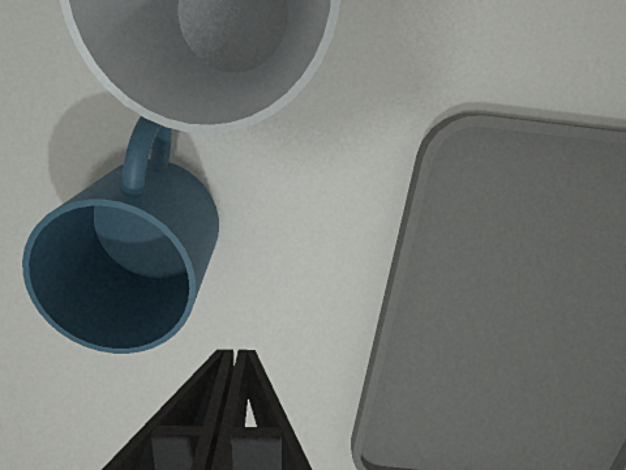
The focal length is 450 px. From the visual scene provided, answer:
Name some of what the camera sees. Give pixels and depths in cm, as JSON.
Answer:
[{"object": "cup", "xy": [202, 55], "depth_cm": 23.8}, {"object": "mug", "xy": [123, 256], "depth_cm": 27.8}, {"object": "tray", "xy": [531, 300], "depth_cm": 30.7}]

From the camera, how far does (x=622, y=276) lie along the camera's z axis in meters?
0.304

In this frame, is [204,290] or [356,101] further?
[204,290]

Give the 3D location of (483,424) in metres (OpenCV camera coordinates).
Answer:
(0.124, 0.140, 0.345)

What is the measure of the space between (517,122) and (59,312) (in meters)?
0.257

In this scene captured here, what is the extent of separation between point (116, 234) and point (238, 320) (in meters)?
0.098

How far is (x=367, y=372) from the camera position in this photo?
1.062 feet

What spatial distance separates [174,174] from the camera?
9.73 inches

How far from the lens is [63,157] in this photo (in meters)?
0.257

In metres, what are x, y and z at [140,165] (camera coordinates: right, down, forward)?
(-0.076, -0.031, 0.193)

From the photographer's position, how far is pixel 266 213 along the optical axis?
27.7 centimetres

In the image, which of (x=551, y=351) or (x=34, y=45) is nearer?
(x=34, y=45)

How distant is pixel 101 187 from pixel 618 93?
279mm

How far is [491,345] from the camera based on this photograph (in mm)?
319

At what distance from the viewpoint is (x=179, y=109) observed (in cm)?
16.6

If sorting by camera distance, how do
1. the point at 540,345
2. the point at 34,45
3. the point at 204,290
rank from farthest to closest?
the point at 540,345
the point at 204,290
the point at 34,45

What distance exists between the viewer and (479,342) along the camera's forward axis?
1.042 ft

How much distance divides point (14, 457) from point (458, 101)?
413mm
